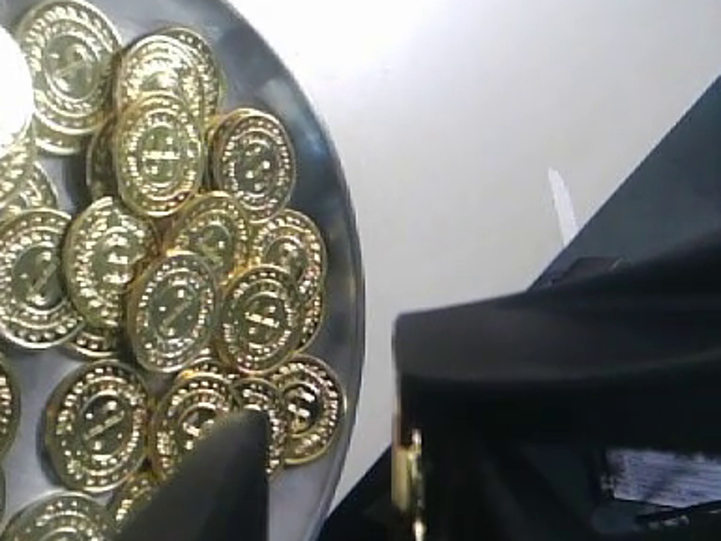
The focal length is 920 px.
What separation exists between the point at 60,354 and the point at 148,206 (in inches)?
1.80

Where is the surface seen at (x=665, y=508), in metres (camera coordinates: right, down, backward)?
(0.130, 0.101, -0.401)

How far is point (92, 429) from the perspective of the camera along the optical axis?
242mm

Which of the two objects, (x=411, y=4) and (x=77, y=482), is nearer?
(x=77, y=482)

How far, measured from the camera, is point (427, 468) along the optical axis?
12.5 cm

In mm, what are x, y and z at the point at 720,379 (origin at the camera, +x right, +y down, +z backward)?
(43, 13, -113)

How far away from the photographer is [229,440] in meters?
0.106

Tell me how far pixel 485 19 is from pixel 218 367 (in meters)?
0.232

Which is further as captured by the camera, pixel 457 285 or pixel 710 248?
pixel 457 285

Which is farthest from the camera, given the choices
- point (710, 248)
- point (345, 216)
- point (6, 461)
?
point (345, 216)

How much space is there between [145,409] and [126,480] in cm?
1.9

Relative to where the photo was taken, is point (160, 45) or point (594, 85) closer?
point (160, 45)

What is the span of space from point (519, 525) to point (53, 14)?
18.9 centimetres

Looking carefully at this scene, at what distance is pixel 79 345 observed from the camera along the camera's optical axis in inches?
9.37

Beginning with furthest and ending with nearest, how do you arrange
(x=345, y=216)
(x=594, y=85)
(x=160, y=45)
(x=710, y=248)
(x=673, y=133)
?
(x=673, y=133) → (x=594, y=85) → (x=345, y=216) → (x=160, y=45) → (x=710, y=248)

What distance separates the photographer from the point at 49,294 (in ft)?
0.750

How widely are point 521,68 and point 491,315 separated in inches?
13.41

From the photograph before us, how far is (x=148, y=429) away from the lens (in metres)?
0.256

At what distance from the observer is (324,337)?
1.021 ft

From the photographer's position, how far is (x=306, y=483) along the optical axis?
0.299 meters

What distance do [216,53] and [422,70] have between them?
0.130m

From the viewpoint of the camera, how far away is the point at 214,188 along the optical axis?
270 mm

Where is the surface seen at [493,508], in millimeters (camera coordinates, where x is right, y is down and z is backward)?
(13, 23, -92)
